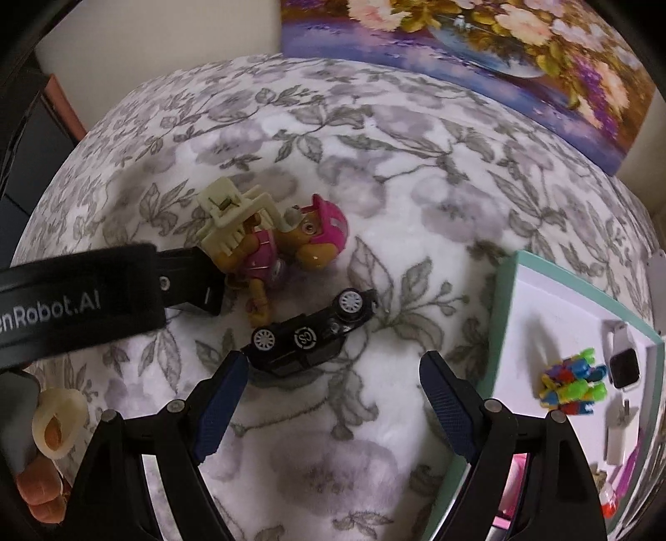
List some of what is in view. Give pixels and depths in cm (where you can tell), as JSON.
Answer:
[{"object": "toy car", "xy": [310, 335], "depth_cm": 11.6}, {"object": "painting", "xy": [479, 46]}]

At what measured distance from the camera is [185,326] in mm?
149

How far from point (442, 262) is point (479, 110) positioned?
234 millimetres

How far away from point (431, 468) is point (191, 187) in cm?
27.9

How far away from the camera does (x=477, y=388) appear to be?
0.400 feet

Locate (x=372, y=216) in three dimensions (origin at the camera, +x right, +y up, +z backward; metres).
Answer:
(0.028, 0.048, -0.169)

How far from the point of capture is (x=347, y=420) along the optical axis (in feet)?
0.416

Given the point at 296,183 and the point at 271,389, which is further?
the point at 296,183

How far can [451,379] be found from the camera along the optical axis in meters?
0.084

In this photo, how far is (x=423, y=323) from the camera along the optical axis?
14.3 cm

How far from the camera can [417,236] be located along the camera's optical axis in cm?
16.2

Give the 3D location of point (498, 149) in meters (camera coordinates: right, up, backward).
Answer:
(0.167, 0.137, -0.188)

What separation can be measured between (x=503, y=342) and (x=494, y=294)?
0.152ft

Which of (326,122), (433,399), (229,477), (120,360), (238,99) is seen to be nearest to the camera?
(433,399)

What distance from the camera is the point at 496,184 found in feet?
0.577

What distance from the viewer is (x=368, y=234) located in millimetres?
164

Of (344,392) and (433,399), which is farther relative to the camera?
(344,392)

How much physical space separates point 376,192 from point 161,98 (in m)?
0.452
